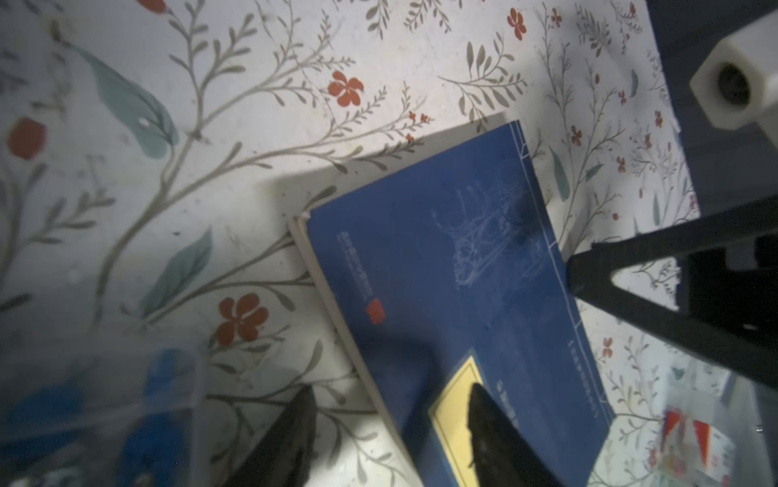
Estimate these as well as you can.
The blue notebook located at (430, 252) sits two inches from the gripper's fingertips.
